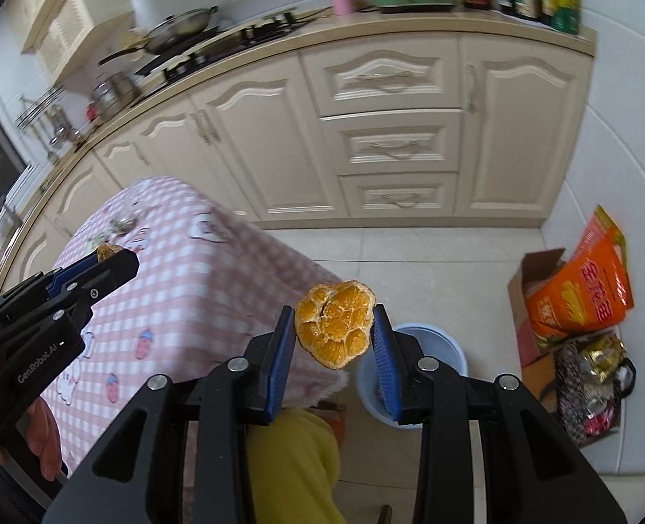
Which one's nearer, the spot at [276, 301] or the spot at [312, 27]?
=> spot at [276, 301]
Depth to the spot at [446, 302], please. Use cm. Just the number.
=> 85.5
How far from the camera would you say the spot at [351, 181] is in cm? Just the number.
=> 89.7
